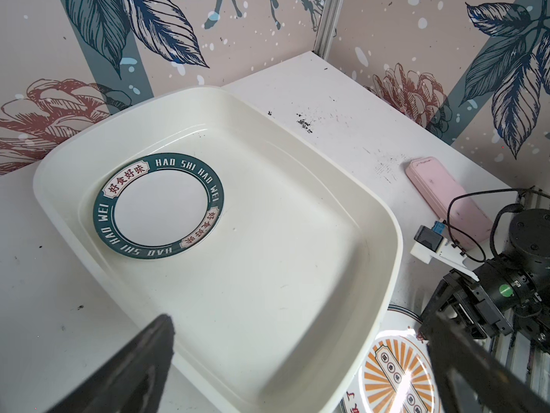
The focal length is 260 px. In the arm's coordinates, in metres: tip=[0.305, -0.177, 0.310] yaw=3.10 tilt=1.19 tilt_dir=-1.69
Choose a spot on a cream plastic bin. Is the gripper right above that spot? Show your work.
Cream plastic bin: at (275, 297)
Spot straight below the gripper: (253, 392)
Offset right in the picture ≈ 0.020 m
Offset up in the picture ≈ 0.103 m
Picture right, in the arm's axes = (cos(yaw), sin(yaw)) = (cos(3.10), sin(3.10)) = (-0.999, 0.042)
Picture up, in the arm's axes = (-sin(yaw), cos(yaw)) = (-0.042, -0.999)
Move = offset right · picture right + offset up · picture up = 0.020 · (-0.999, 0.042) + 0.103 · (-0.042, -0.999) = (-0.024, -0.102) m
Target = tip + move = (0.305, -0.177) + (-0.024, -0.102) = (0.281, -0.279) m
Length of the move = √((-0.024)² + (-0.102)²) = 0.105 m
Lined up (within 0.02 m)? 0.105 ≥ 0.02, so no
